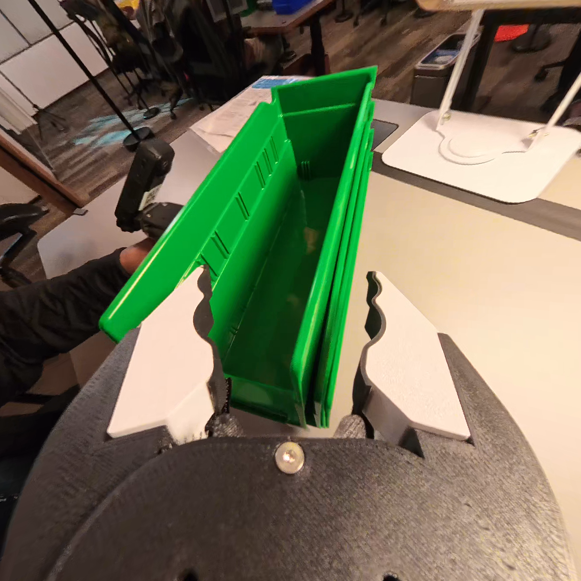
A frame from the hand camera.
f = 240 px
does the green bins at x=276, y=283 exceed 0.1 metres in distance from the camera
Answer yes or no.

Yes

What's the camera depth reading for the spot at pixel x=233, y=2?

1.491 metres

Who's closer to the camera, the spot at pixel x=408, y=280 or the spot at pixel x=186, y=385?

The spot at pixel x=186, y=385

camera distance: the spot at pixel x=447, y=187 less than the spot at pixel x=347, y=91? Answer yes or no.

No

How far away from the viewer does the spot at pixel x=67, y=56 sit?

4.547 metres

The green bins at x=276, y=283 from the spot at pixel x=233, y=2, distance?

2.167 metres

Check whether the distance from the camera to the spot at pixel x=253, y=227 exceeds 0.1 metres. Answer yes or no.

Yes

